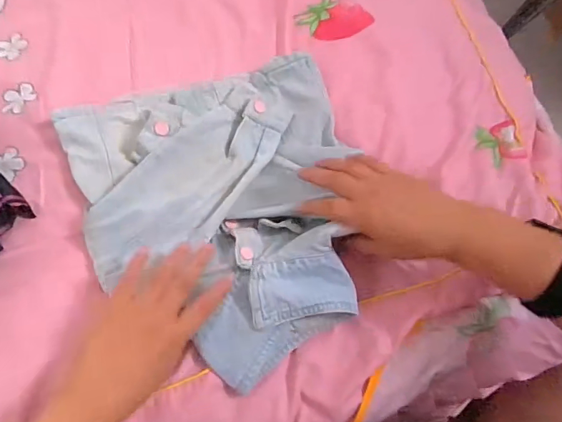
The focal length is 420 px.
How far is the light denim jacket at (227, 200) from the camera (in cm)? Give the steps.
Edge pixels: (175, 88), (249, 392)
Actual span ≈ 33.2 cm
Span in the image = √((249 - 175)² + (392 - 88)²) = 313 px
Distance = focal length · actual span / span in the image = 420 · 33.2 / 313 = 44.5 cm
